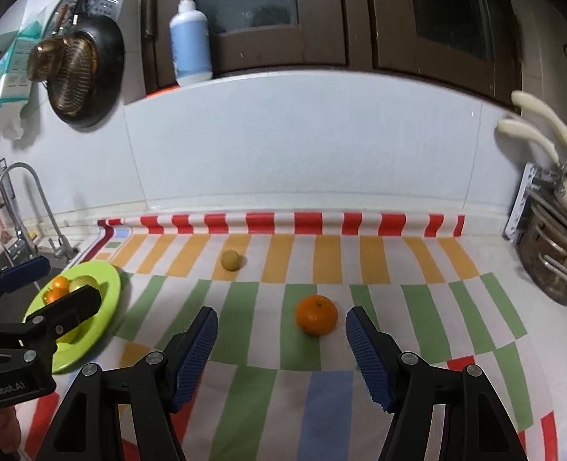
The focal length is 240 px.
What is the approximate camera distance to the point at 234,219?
37.5cm

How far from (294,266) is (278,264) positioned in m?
0.02

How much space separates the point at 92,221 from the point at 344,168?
1.764ft

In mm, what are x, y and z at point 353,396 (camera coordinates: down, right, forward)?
(142, 61, 167)

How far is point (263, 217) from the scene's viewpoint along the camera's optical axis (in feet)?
1.21

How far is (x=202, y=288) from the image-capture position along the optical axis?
0.29 metres

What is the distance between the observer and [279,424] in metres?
0.15

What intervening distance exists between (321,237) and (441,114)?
277 mm

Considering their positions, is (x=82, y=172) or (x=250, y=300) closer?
(x=250, y=300)

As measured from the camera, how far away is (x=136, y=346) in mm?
212

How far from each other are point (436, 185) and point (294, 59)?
30.8 cm

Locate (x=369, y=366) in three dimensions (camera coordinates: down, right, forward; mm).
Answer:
(48, 31, 73)

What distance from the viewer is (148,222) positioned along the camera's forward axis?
39.7 cm

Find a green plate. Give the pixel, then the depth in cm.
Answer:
[111, 288], 26.9 cm

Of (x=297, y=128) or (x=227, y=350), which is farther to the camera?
(x=297, y=128)

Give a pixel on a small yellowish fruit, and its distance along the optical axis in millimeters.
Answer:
(230, 260), 310 millimeters

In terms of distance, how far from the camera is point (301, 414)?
6.19 inches

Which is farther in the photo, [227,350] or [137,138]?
[137,138]

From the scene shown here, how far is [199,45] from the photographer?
10.58 inches
